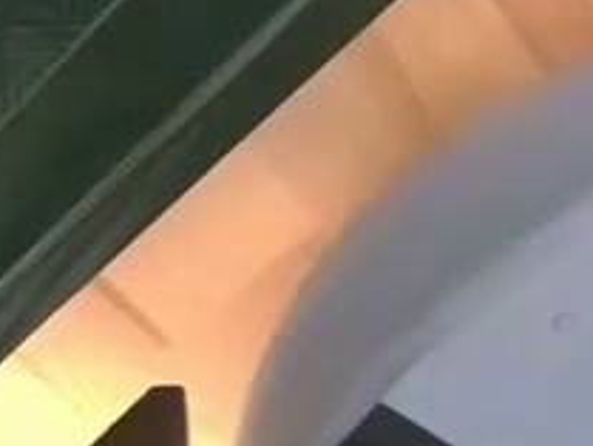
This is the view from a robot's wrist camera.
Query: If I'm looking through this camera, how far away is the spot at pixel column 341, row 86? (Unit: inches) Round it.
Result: 6in
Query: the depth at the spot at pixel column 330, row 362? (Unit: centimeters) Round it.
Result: 10cm
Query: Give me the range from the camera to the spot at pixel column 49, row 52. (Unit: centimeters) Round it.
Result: 14cm
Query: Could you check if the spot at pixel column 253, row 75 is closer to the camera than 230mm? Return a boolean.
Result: True
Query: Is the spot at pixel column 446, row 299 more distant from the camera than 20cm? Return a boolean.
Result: False
